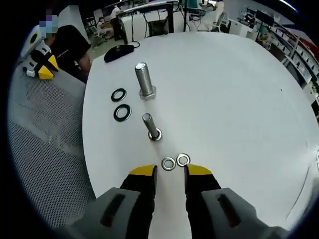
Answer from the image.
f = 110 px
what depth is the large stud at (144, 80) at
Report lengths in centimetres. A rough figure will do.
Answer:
15 cm
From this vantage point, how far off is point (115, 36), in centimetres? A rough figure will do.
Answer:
231 cm
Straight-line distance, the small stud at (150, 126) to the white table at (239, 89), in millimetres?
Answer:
209 mm
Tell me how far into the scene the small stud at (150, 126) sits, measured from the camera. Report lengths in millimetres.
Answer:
111 mm
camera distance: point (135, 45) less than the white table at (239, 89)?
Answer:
no
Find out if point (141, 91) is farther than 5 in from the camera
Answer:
yes
